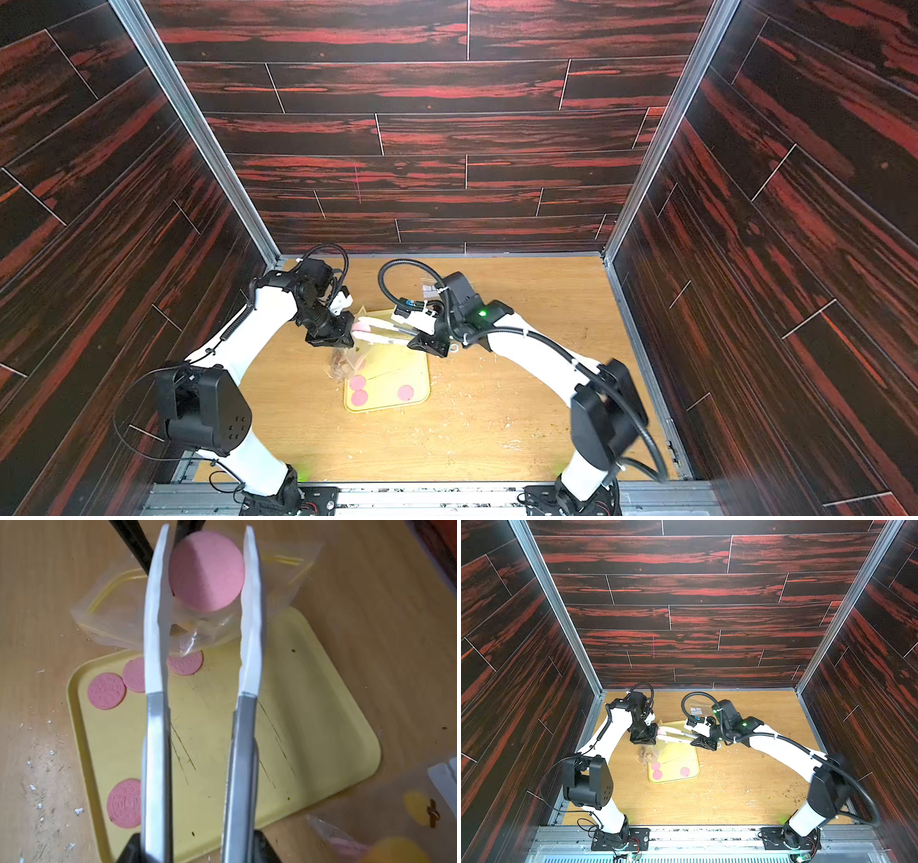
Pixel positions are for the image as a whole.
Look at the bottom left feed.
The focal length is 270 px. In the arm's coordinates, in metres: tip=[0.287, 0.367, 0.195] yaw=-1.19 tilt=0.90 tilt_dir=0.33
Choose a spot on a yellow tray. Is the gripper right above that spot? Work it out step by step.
Yellow tray: pixel (300, 725)
Going straight down, the gripper lands at: (179, 835)
Offset right in the image: about 0.137 m
Offset up in the image: about 0.106 m
Image right, in the arm's axes = (cos(yaw), sin(yaw)) = (cos(-1.19), sin(-1.19)) = (0.372, -0.928)
Image up, in the arm's axes = (-sin(yaw), cos(yaw)) = (0.928, 0.372)
Move = offset right * image right + offset up * image up = 0.137 * (0.372, -0.928) + 0.106 * (0.928, 0.372) = (0.149, -0.088) m
New position = tip + move = (0.287, 0.367) + (0.149, -0.088) = (0.436, 0.279) m
Length of the move = sqrt(0.149^2 + (-0.088)^2) = 0.173 m
Lined up (within 0.02 m)? 0.173 >= 0.02, so no
